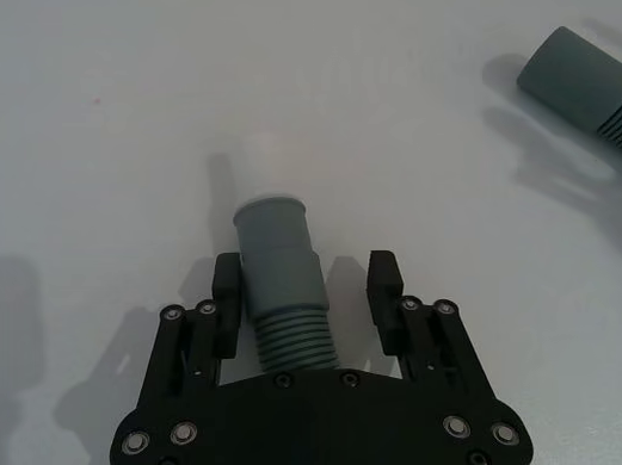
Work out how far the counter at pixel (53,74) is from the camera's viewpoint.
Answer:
The depth is 18.4 centimetres.
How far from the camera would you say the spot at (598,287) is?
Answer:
19.1 centimetres.
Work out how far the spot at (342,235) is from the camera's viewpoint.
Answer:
Somewhere near 18.2 centimetres.
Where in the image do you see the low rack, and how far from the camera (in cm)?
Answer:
I can't tell, because I don't see any low rack.
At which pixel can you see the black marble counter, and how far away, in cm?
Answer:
This image doesn't seem to have a black marble counter in it.
